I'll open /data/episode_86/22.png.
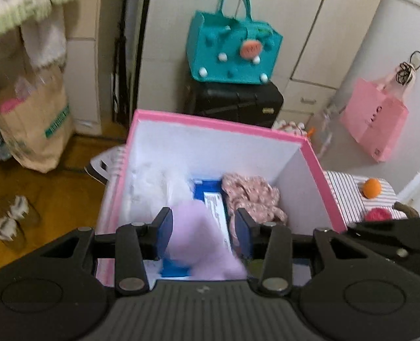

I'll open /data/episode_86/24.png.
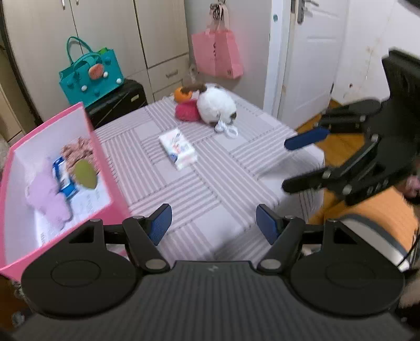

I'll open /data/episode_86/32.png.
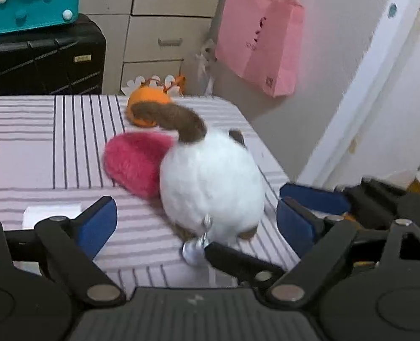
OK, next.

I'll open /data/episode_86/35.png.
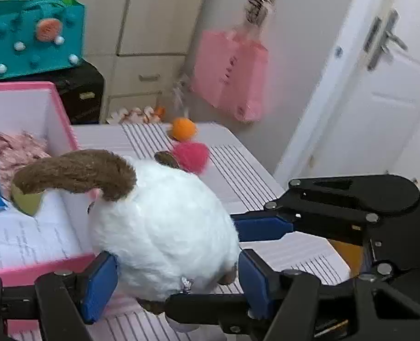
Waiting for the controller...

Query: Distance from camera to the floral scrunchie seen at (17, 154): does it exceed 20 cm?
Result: Yes
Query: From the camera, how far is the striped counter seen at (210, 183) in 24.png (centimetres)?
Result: I'd estimate 31.7 cm.
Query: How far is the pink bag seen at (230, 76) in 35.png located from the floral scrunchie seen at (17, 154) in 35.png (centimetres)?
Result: Straight line: 92.4 cm.
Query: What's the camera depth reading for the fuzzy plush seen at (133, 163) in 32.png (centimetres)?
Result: I'd estimate 24.1 cm.
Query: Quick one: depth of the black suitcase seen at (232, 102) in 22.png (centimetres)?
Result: About 81.3 cm from the camera.
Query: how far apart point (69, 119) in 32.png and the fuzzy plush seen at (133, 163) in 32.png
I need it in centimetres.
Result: My estimate is 10.7 cm.
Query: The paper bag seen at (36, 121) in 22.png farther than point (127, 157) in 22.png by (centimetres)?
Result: Approximately 47.9 cm.
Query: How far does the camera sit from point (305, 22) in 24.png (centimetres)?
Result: I'd say 75.0 cm.
